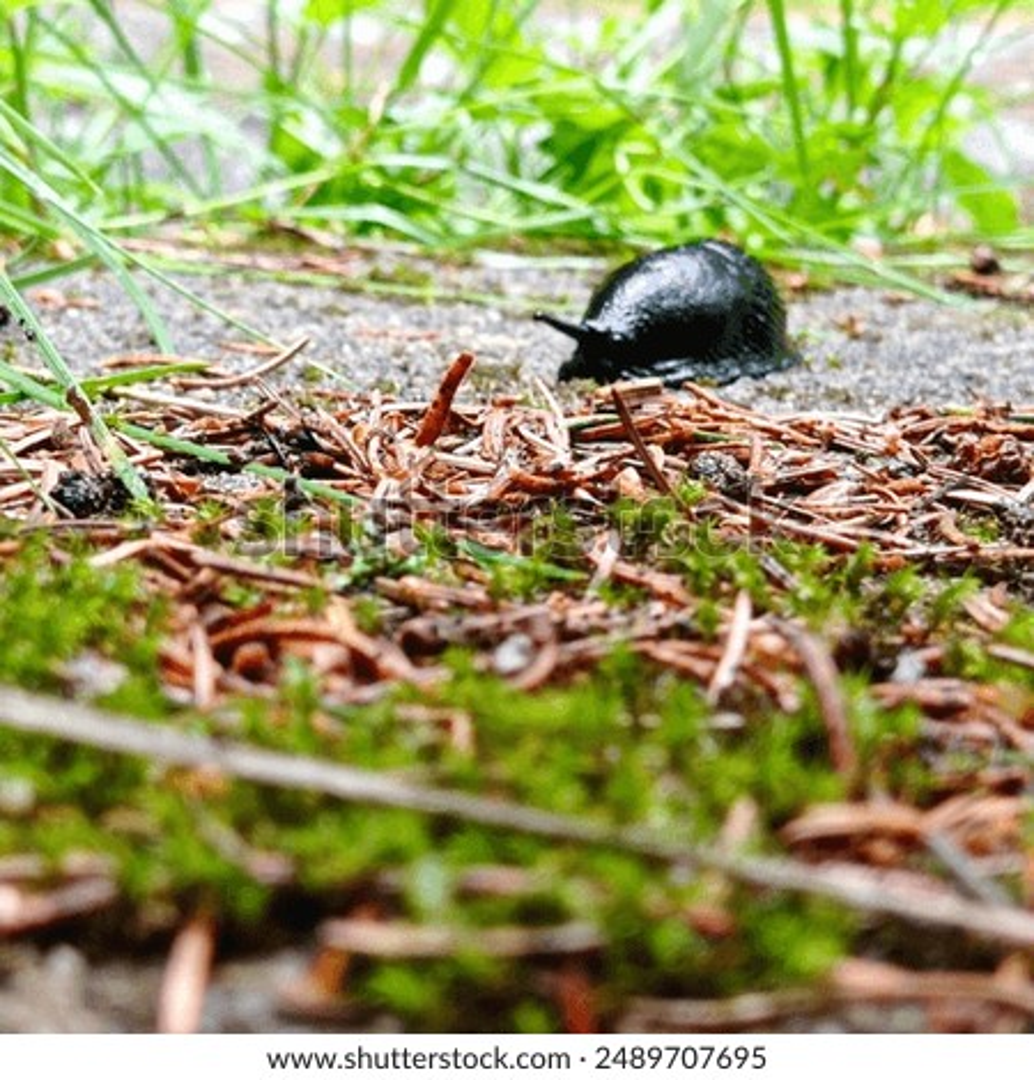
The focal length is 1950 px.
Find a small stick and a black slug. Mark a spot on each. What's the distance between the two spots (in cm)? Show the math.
Small stick: at (826, 697), depth ≈ 18.7 cm
Black slug: at (681, 320), depth ≈ 29.9 cm
Gap in the image plane ≈ 4.9 cm
Depth gap = 29.9 − 18.7 = 11.2 cm
Total distance = √(gap in the image plane² + depth gap²) = √(4.9² + 11.2²) = 12.2 cm
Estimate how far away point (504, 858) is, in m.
0.172
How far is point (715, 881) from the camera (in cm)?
17.1
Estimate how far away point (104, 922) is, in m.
0.169
